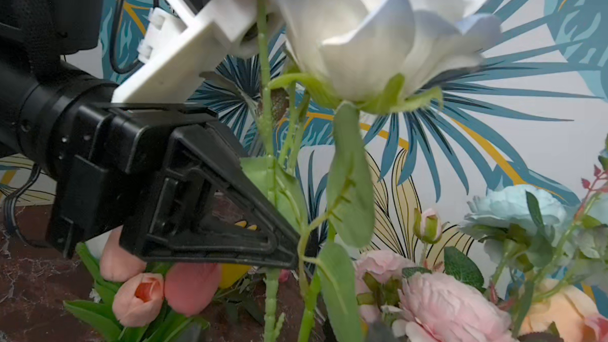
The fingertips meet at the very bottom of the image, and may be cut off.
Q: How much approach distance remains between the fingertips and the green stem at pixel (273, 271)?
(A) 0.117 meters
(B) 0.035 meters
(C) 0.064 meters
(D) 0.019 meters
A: (C)
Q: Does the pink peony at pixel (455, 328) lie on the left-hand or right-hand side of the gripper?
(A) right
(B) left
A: (A)
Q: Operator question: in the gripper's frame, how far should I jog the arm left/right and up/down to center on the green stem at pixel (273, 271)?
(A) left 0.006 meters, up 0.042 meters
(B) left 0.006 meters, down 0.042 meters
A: (B)
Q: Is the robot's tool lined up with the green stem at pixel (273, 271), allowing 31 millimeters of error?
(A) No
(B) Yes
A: (A)
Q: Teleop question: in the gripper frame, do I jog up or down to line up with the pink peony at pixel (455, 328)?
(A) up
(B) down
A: (B)
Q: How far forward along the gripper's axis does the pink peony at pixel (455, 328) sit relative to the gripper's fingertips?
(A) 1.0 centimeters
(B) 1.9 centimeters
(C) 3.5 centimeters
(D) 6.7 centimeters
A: (D)
